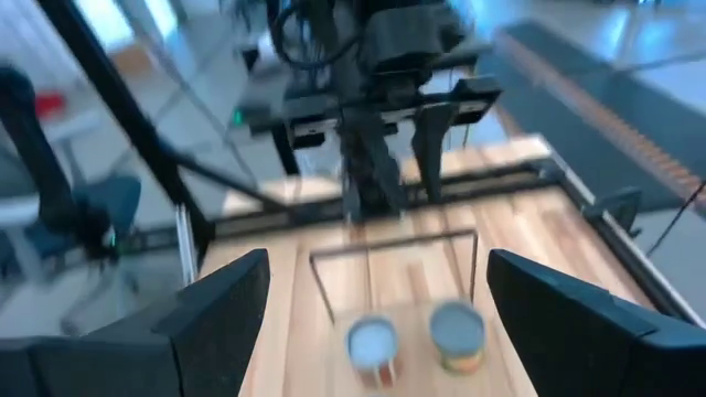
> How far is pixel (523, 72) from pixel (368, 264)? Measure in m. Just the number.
3.081
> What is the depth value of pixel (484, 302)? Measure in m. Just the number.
0.544
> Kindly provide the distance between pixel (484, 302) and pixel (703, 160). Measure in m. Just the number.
2.161
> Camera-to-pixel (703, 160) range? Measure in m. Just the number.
1.877
